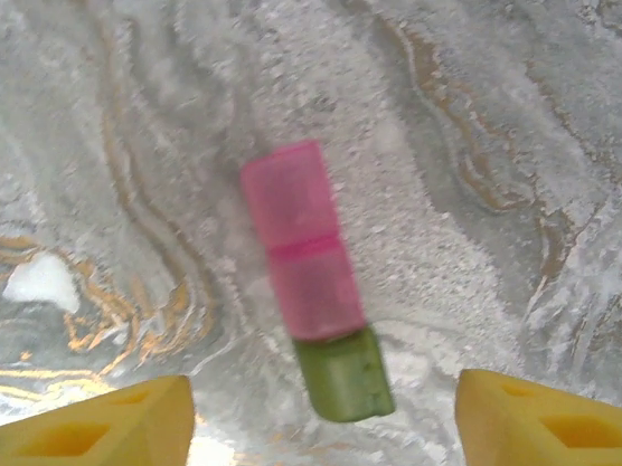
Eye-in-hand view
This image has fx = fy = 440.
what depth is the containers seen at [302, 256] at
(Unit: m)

Depth: 0.144 m.

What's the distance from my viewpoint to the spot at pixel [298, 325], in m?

0.141 m, roughly.

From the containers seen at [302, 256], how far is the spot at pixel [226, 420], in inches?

It's about 2.7 in.

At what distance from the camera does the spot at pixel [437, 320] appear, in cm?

Maybe 17.9 cm.

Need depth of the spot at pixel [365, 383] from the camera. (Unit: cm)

Depth: 13.5 cm.

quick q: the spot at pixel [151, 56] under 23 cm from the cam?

yes

